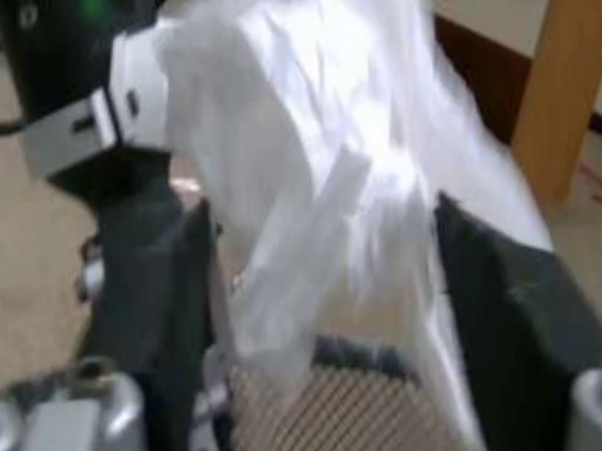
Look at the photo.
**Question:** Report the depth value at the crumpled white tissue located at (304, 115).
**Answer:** 134 millimeters

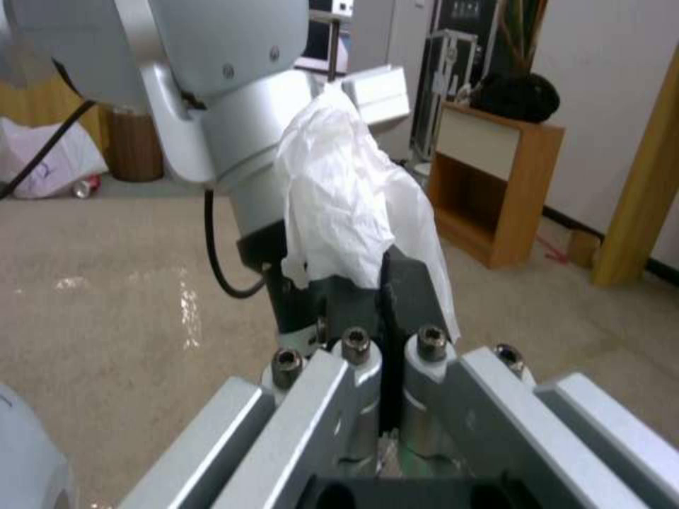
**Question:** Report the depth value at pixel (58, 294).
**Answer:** 925 millimeters

